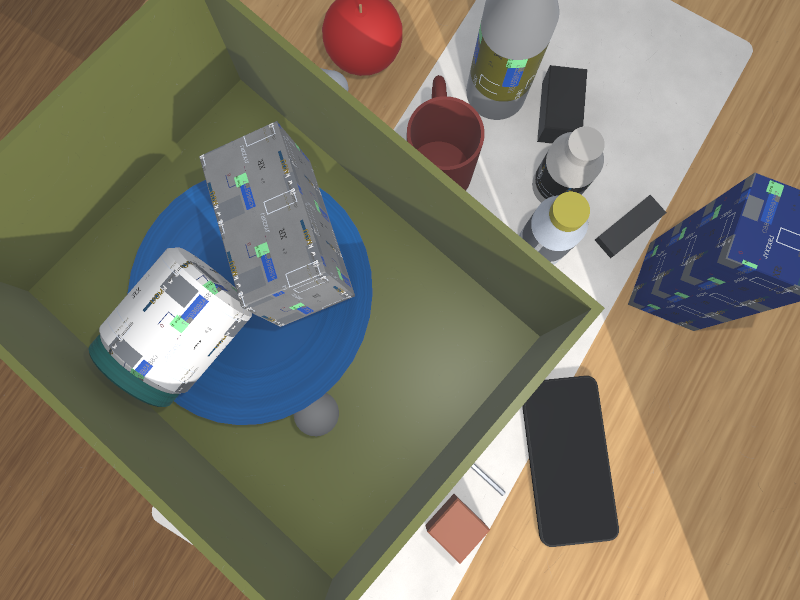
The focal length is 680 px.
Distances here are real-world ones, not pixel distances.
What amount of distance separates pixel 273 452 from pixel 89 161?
11.72 inches

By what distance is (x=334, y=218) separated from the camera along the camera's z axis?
601 millimetres

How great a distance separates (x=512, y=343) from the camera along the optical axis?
63.1 centimetres

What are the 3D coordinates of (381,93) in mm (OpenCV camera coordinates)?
(-18, -206, 675)

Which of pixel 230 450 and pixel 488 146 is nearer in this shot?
pixel 230 450

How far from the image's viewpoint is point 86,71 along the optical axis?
494mm

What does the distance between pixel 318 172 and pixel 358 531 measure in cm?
33.7

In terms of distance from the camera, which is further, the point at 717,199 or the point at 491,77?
the point at 491,77

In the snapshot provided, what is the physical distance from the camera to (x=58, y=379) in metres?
0.49

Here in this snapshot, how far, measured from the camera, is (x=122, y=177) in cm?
62.7

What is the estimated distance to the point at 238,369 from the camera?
0.61 meters

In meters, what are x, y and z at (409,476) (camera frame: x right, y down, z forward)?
(0.009, 0.159, 0.610)

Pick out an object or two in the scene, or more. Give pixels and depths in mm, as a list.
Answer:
- box (275,227): 515 mm
- mug (447,133): 641 mm

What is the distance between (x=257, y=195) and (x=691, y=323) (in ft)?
1.32

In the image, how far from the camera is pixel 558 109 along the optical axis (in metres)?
0.64

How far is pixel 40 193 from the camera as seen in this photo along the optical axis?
54.9 centimetres

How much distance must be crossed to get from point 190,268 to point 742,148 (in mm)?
537

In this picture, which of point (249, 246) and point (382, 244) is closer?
point (249, 246)
